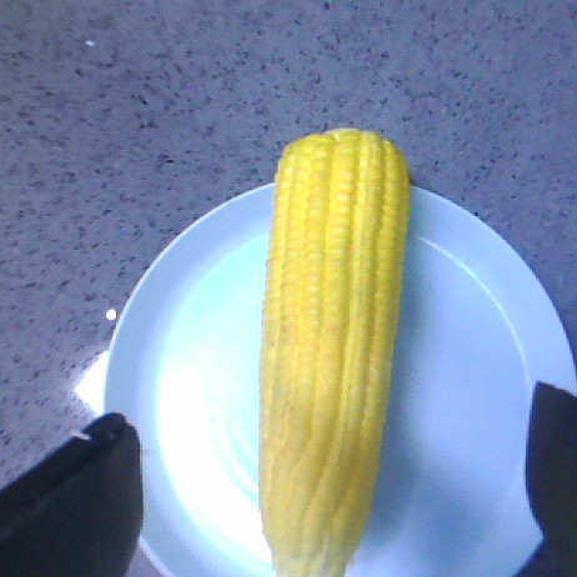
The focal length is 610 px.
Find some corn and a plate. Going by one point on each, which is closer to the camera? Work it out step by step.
Corn: pixel (342, 196), depth ≈ 21.4 cm
Plate: pixel (452, 531), depth ≈ 23.8 cm
Depths: 21.4 < 23.8
Closer to the camera: corn
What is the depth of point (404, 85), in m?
0.290
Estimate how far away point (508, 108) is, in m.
0.284
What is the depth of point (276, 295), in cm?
21.9
